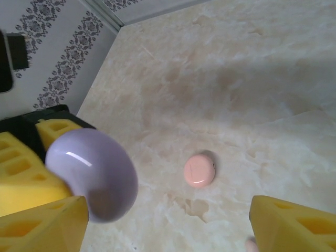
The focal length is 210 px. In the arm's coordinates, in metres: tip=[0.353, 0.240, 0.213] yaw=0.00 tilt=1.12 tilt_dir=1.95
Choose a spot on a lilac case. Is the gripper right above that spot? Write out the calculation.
Lilac case: pixel (94, 173)
Where the gripper would land: (274, 232)
Error right in the picture ≈ -0.017 m
Error up in the picture ≈ 0.011 m
Picture right, in the arm's axes = (cos(yaw), sin(yaw)) = (cos(0.00), sin(0.00)) = (1.000, 0.000)
Picture up, in the arm's axes = (-sin(yaw), cos(yaw)) = (0.000, 1.000)
Move = error right · picture right + error up · picture up = -0.017 · (1.000, 0.000) + 0.011 · (0.000, 1.000) = (-0.017, 0.011) m
New position = tip + move = (0.353, 0.240) + (-0.017, 0.011) = (0.336, 0.251) m
Length of the move = √((-0.017)² + 0.011²) = 0.02025 m
Lined up (within 0.02 m)? 0.02025 ≥ 0.02, so no
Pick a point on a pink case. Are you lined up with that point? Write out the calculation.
Pink case: pixel (199, 169)
Where the gripper would land: (274, 232)
Error right in the picture ≈ -0.077 m
Error up in the picture ≈ 0.085 m
Picture right, in the arm's axes = (cos(yaw), sin(yaw)) = (cos(0.00), sin(0.00)) = (1.000, 0.000)
Picture up, in the arm's axes = (-sin(yaw), cos(yaw)) = (0.000, 1.000)
Move = error right · picture right + error up · picture up = -0.077 · (1.000, 0.000) + 0.085 · (0.000, 1.000) = (-0.077, 0.085) m
New position = tip + move = (0.353, 0.240) + (-0.077, 0.085) = (0.276, 0.325) m
Length of the move = √((-0.077)² + 0.085²) = 0.115 m
Lined up (within 0.02 m)? 0.115 ≥ 0.02, so no
